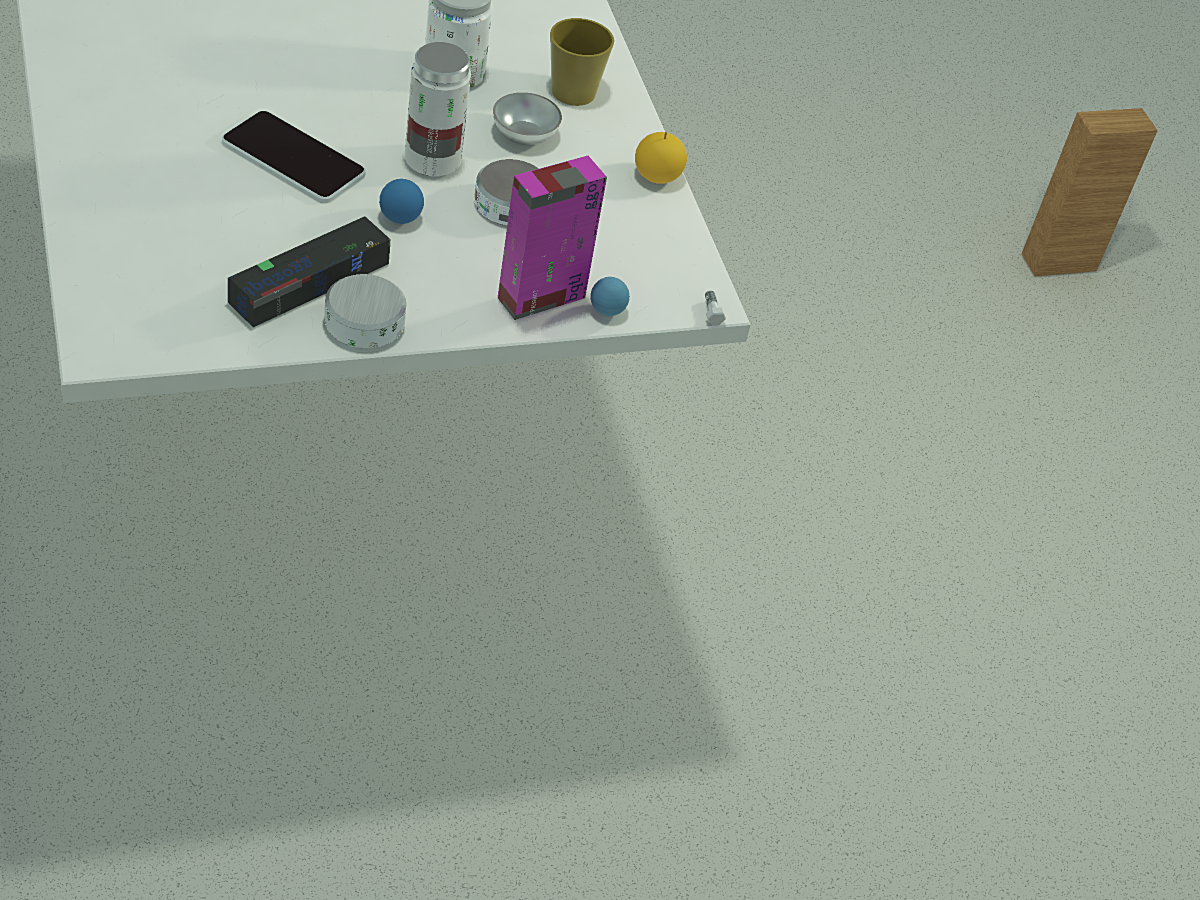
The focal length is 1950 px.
1. Camera-to-jar seen at column 437, row 109 range? Roughly is fine. Say it as you would aloud.
two hundred seventeen centimetres
2. Find the difference in distance from the camera, the bowl seen at column 526, row 117 versus the can seen at column 365, row 311. Roughly is fine. Say it as you would aloud.
thirty-one centimetres
3. Tell me how far into the scene the cup seen at column 578, row 59 sits, measured from the camera. Roughly is fine. Say it as you would aloud.
two hundred thirty-one centimetres
4. How far away does pixel column 806, row 343 sit from the point where this was shot? Roughly is fine. Say it as you would aloud.
three hundred twenty-four centimetres
5. Measure the jar seen at column 437, row 109 to the cup seen at column 578, row 59, straight line. Roughly is fine. Say it as you would aloud.
twenty-three centimetres
6. Is pixel column 261, row 182 nearer than 450 centimetres to the camera or not? (yes/no)
yes
